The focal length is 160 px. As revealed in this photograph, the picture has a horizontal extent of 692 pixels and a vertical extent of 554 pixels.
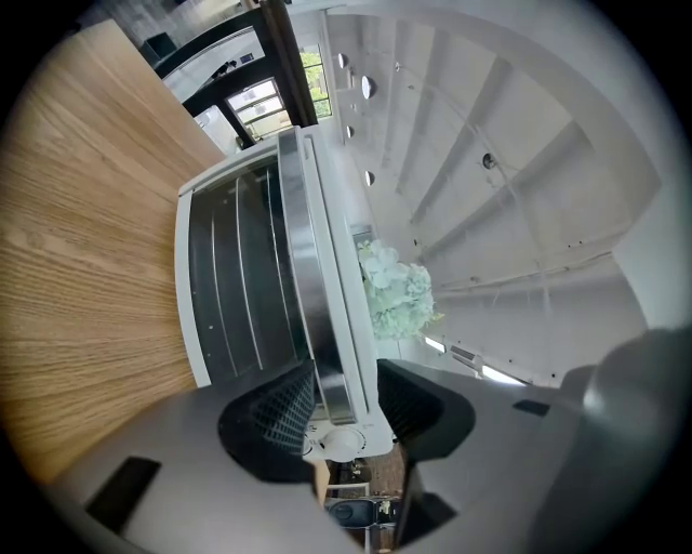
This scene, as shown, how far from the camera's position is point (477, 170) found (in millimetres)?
2268

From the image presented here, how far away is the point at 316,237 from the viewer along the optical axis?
0.150m

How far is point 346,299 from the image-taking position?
14.6 cm

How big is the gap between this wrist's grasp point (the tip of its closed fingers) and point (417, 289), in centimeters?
11.0

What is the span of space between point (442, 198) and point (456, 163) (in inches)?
41.24

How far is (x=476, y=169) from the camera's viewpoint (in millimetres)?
2291

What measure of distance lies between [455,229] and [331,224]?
418.9 centimetres

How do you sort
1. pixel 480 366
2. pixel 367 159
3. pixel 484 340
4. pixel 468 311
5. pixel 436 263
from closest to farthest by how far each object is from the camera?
pixel 480 366, pixel 484 340, pixel 468 311, pixel 436 263, pixel 367 159

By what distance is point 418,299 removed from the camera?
0.595 ft

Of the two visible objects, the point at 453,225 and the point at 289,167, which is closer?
the point at 289,167

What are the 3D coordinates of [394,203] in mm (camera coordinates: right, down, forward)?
(2058, -3129, 6176)

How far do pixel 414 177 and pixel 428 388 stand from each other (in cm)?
627.2

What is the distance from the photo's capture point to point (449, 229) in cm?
346.9

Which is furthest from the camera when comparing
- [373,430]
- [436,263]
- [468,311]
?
[436,263]

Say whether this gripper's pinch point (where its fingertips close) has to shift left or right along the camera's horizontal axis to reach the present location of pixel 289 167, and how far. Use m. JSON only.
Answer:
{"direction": "left", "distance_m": 0.068}

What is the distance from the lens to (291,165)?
0.505 feet

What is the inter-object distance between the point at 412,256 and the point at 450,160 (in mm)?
3661

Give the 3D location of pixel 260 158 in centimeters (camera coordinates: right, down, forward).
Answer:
(-11.0, -16.0, 17.1)

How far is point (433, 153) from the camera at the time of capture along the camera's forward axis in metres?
3.325

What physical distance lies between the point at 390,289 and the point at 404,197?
273.81 inches

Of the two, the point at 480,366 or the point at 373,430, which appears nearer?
the point at 373,430

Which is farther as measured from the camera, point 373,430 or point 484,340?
point 484,340

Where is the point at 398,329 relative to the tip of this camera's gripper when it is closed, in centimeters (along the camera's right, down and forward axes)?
(6.1, 0.9, 8.6)

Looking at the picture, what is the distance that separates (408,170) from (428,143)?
5.344ft

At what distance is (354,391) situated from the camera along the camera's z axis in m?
0.140

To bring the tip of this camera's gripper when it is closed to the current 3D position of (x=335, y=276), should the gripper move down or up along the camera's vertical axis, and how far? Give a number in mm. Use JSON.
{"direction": "up", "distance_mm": 57}

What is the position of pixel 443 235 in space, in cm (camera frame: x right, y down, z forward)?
(258.0, -115.7, 375.1)
